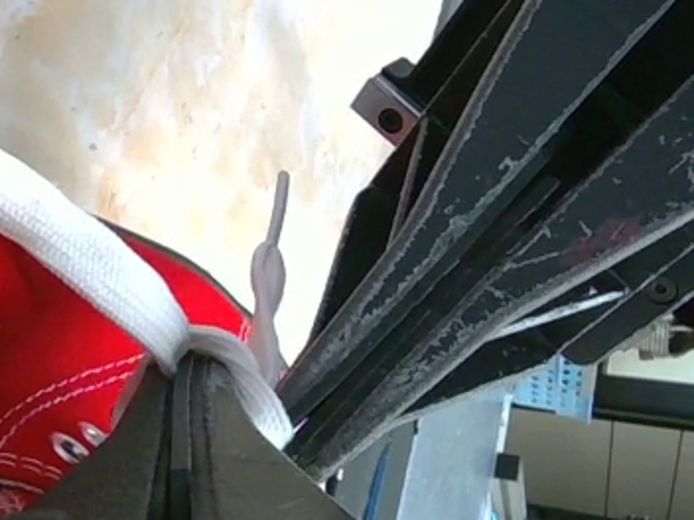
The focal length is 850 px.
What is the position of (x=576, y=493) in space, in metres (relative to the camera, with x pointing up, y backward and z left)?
(-1.244, -4.807, -1.187)

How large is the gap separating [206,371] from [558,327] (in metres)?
0.08

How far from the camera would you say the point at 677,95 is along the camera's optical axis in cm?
13.2

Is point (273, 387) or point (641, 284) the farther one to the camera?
point (641, 284)

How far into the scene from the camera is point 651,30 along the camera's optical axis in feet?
0.44

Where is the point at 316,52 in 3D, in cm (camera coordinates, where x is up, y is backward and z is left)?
(8.5, -35.3, 1.4)

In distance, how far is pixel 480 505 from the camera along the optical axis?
2.934 ft

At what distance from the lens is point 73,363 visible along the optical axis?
0.16 meters

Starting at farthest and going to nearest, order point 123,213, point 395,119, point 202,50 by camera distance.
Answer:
point 202,50 → point 123,213 → point 395,119

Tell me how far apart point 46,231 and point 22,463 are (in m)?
0.05

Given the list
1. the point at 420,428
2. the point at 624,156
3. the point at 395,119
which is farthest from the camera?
the point at 420,428

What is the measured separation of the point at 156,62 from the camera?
0.752ft

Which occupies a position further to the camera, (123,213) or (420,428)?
(420,428)

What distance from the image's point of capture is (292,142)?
0.34 meters

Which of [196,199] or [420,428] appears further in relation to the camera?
[420,428]

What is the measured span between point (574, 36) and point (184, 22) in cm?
14.1

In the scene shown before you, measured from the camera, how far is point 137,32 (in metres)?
0.22

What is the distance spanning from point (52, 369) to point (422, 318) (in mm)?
69

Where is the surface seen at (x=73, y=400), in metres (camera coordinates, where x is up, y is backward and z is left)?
(-0.027, -0.157, 0.052)

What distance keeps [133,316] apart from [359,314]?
3.6 cm

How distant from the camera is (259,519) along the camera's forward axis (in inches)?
3.22

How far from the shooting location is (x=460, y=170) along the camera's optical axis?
0.442 feet

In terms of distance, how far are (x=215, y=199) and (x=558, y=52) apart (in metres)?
0.16
